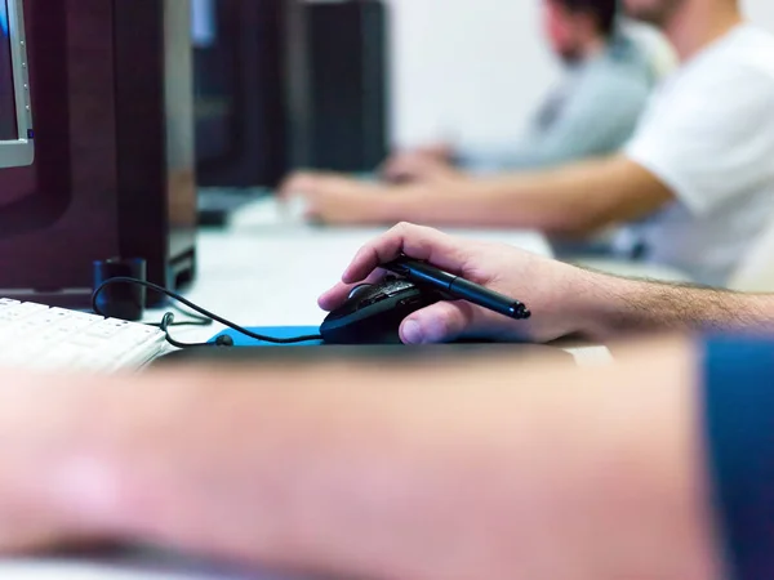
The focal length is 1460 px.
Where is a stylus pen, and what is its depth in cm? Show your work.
Location: (458, 288)
Edges: (390, 262), (530, 315)
Span in the image = sqrt((530 - 390)**2 + (315 - 262)**2) = 150 px
Real span ~ 11.0 cm
Distance from the camera = focal length * real span / span in the image = 1460 * 11.0 / 150 = 107.1 cm
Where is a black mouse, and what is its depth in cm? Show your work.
Location: (376, 312)
Edges: (321, 335), (436, 290)
Span in the image = sqrt((436 - 321)**2 + (335 - 290)**2) = 123 px
Real span ~ 9.0 cm
Distance from the camera = focal length * real span / span in the image = 1460 * 9.0 / 123 = 106.8 cm
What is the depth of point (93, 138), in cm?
126.3
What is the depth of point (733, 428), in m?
0.665
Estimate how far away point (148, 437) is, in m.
0.717
